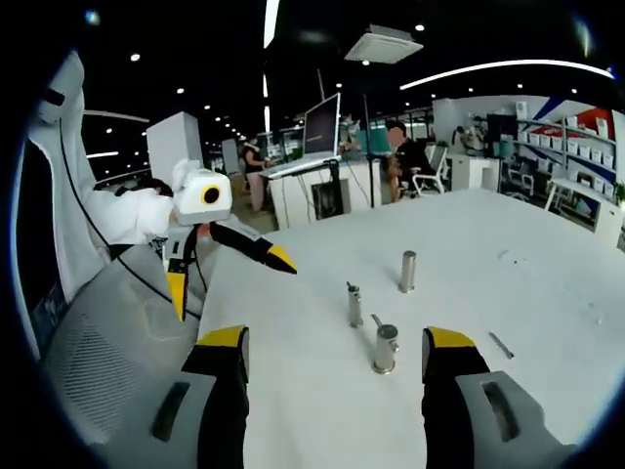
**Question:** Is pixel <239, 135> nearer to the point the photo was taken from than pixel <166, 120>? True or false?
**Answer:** False

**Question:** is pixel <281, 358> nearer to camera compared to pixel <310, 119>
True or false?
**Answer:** True

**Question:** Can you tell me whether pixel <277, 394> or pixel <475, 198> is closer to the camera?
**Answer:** Pixel <277, 394>

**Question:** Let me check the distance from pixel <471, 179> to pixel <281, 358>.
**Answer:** About 3665 millimeters

